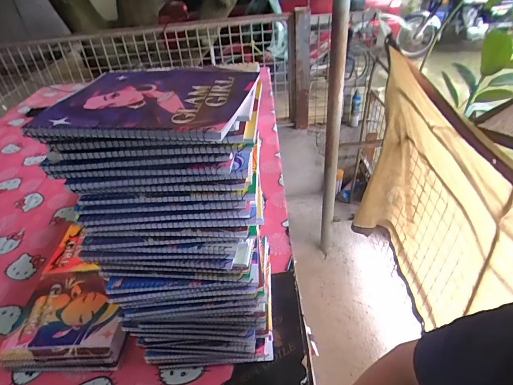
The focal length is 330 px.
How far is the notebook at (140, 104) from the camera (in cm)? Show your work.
Edges: (33, 118), (250, 118)
True size ≈ 22.4 cm
Size in pixels = 250 − 33 = 217 px
Distance = focal length × true size / size in pixels = 330 × 22.4 / 217 = 34.1 cm
